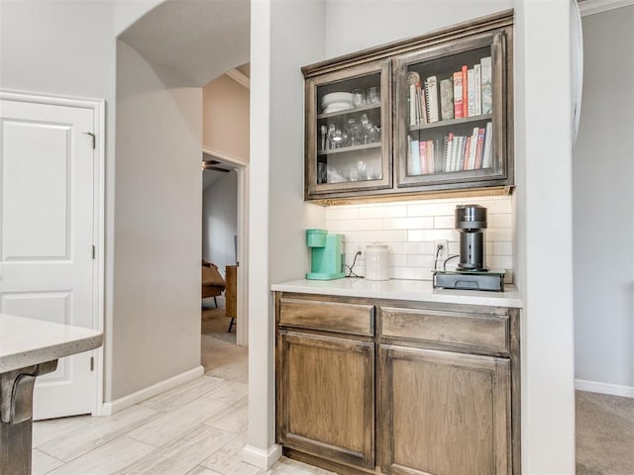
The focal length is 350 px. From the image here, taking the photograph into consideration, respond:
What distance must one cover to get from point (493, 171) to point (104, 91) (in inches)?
102

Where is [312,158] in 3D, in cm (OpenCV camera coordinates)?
(-3, -48, 218)

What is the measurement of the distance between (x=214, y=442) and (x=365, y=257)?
4.66 feet

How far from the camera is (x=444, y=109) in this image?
1911 mm

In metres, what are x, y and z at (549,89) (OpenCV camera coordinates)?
(0.78, -0.50, 1.19)

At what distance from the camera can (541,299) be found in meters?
1.21

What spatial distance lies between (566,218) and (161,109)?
9.51 feet

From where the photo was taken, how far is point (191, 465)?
6.13 feet

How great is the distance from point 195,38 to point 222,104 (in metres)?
1.35

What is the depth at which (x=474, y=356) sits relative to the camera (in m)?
1.46

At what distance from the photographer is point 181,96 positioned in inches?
122

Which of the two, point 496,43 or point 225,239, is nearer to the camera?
point 496,43

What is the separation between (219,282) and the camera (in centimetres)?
608

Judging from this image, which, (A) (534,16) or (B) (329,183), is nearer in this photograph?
(A) (534,16)

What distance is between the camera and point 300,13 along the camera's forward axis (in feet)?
7.22

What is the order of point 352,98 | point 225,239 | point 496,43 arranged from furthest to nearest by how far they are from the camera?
point 225,239
point 352,98
point 496,43

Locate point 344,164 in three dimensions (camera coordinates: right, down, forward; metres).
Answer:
(0.17, -0.45, 2.19)

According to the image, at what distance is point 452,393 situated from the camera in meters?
1.50

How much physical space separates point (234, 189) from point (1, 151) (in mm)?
5710

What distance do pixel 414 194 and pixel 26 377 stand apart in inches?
70.1

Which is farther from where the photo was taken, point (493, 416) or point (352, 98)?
point (352, 98)

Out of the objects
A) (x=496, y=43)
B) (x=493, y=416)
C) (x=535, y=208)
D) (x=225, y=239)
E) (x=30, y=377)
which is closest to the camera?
(x=30, y=377)

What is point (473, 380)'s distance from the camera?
4.81 ft
